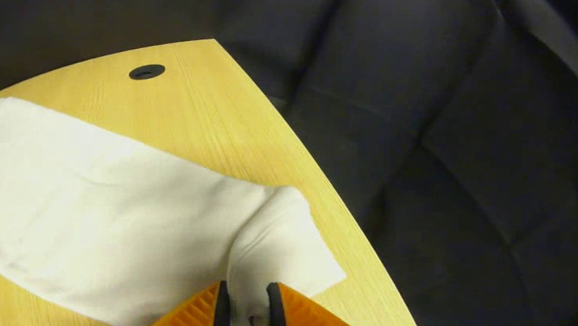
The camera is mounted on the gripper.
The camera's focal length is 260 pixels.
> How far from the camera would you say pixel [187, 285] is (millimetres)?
Around 133 millimetres
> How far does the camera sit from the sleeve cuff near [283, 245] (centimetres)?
Around 16.1 centimetres
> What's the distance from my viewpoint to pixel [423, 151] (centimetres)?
Around 49.1 centimetres
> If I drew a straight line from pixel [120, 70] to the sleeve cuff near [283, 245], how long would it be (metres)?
Around 0.391 metres
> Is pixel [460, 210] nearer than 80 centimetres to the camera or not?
Yep
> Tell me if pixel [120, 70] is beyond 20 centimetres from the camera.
Yep
